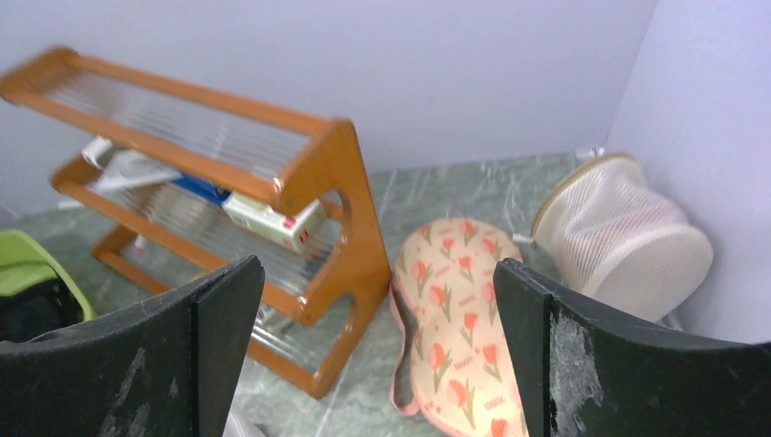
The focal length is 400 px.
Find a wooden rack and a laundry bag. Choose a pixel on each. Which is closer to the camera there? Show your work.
Wooden rack: pixel (92, 93), depth ≈ 50.4 cm
Laundry bag: pixel (630, 252), depth ≈ 41.9 cm
Depths: 41.9 < 50.4
Answer: laundry bag
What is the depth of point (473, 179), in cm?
70.1
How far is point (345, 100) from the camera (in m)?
0.635
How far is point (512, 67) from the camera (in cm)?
59.4
